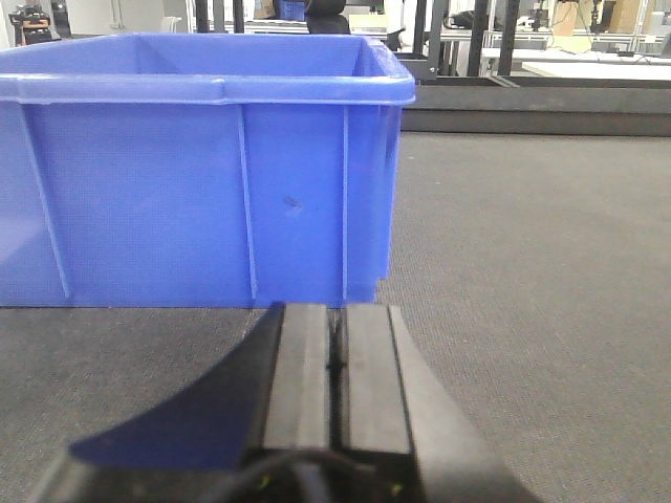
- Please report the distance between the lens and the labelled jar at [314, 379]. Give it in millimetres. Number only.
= No labelled jar in view
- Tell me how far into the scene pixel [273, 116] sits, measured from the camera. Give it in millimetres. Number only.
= 330
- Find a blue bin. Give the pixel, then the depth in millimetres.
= [200, 169], 334mm
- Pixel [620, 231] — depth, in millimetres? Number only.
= 554
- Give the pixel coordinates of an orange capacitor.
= Not in view
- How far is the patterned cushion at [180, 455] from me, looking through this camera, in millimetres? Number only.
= Patterned cushion not visible
